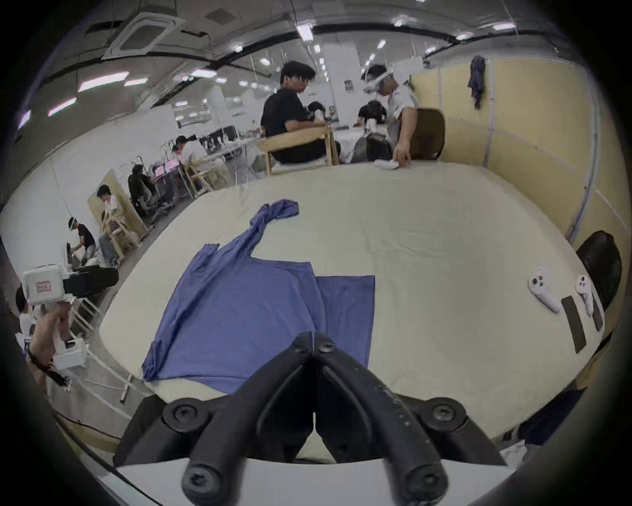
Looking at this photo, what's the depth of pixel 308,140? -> 1070 mm
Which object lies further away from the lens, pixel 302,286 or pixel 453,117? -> pixel 453,117
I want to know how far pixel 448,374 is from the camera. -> 209 mm
